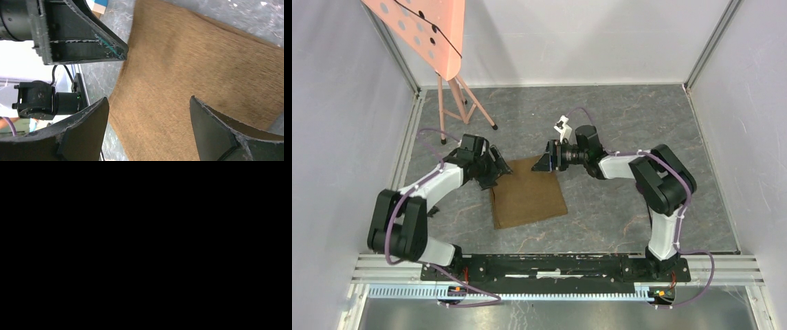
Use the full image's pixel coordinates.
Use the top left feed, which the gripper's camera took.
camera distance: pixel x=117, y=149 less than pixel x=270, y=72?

no

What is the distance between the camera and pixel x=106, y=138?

It's 36.8 centimetres away.

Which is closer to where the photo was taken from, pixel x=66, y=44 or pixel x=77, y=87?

Pixel x=66, y=44 is nearer.

